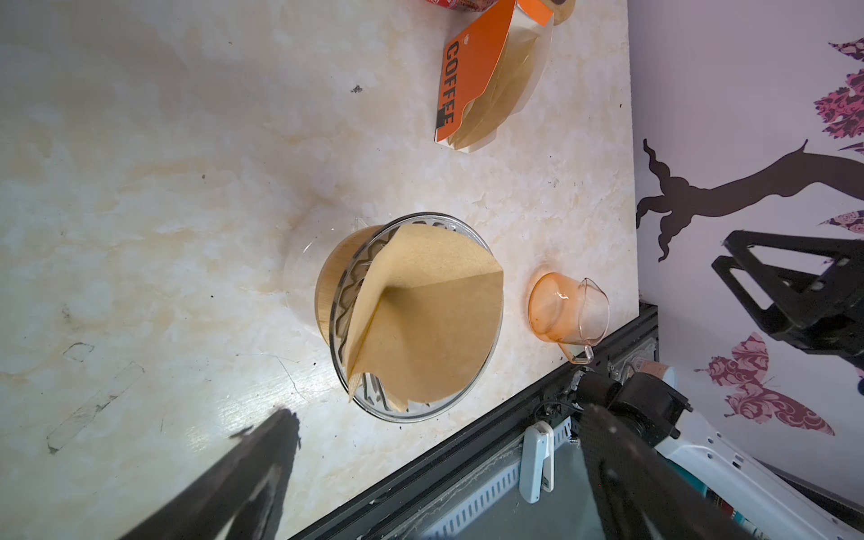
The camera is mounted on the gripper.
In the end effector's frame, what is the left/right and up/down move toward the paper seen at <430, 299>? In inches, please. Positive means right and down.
[-0.1, 1.3]

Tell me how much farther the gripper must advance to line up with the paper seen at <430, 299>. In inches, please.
4.6

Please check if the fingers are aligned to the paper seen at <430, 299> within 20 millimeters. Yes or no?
No.

